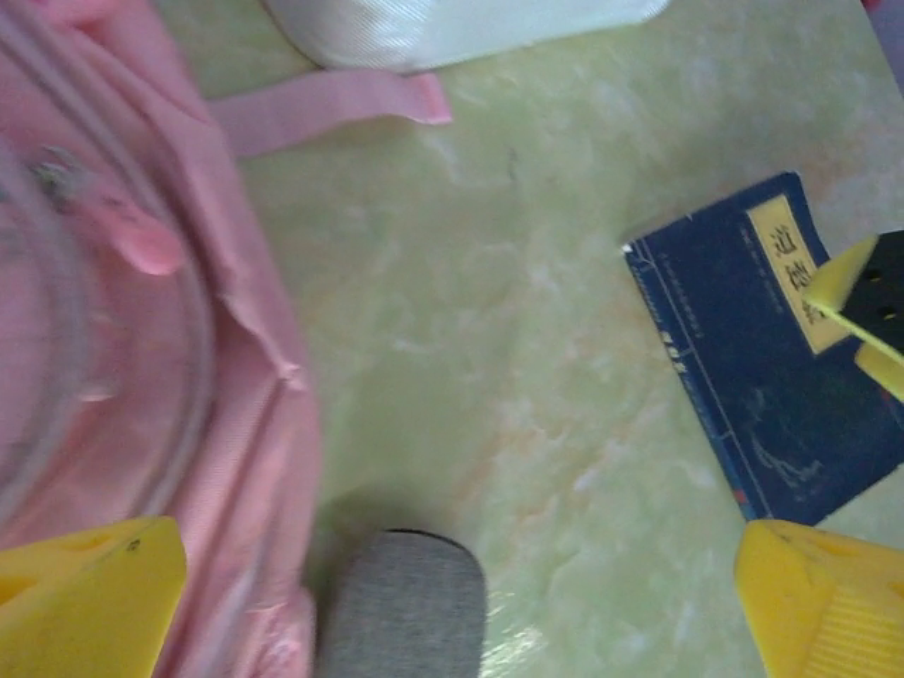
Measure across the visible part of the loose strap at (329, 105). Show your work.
Real size ≈ 2.5 cm
Endpoints: (324, 70), (333, 127)
Apparent size = √((333 − 324)² + (127 − 70)²) = 58 px
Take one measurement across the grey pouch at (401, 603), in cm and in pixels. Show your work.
Real size ≈ 5.8 cm
Endpoints: (329, 603), (486, 603)
Apparent size = 486 − 329 = 157 px
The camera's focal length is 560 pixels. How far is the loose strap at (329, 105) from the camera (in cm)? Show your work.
Depth = focal length × real size ÷ apparent size = 560 × 2.5 ÷ 58 = 24.1 cm
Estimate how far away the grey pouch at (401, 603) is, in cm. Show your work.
Depth = focal length × real size ÷ apparent size = 560 × 5.8 ÷ 157 = 20.7 cm
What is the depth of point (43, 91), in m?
0.151
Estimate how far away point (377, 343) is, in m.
0.242
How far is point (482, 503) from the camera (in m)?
0.246
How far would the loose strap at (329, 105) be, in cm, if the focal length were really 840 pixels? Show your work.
Depth = focal length × real size ÷ apparent size = 840 × 2.5 ÷ 58 = 36.2 cm
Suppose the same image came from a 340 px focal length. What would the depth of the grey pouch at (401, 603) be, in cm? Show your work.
Depth = focal length × real size ÷ apparent size = 340 × 5.8 ÷ 157 = 12.6 cm
